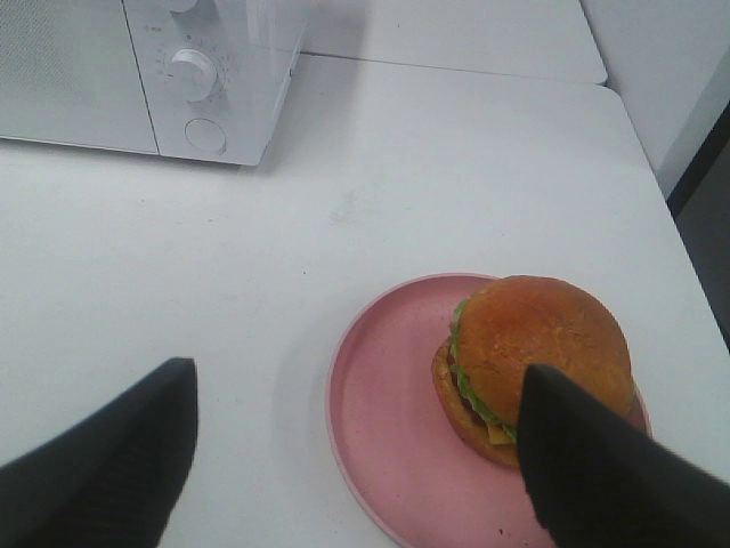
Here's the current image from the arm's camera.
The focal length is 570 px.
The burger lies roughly 0.21 m from the fingertips.
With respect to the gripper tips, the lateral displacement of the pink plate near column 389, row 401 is 0.02 m right.
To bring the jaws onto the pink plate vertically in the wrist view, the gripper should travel 0.16 m down.
